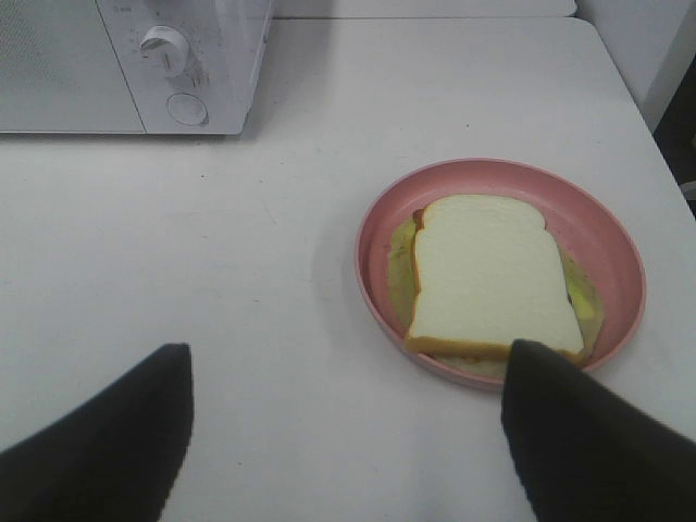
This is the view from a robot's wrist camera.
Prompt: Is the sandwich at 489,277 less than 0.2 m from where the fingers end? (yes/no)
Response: No

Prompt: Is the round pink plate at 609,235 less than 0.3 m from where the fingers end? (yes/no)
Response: No

